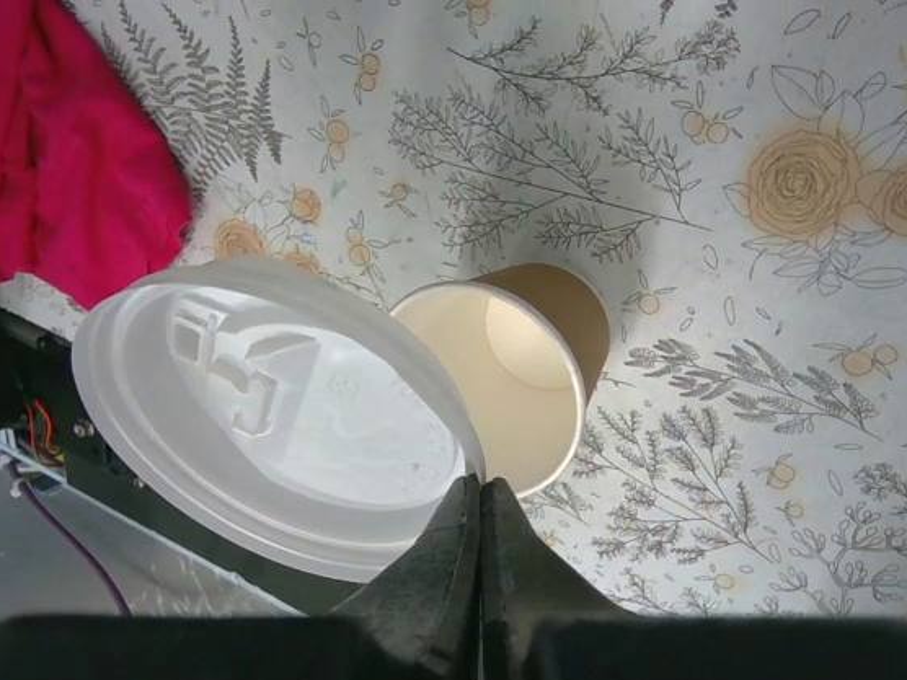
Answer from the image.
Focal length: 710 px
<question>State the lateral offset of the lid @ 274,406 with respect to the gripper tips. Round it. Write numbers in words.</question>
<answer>Left: five centimetres.</answer>
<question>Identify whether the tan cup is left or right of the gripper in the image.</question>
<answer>Right.</answer>
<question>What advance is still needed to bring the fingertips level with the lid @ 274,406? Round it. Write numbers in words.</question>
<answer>Two centimetres.</answer>
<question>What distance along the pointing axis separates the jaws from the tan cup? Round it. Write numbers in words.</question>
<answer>Sixteen centimetres.</answer>
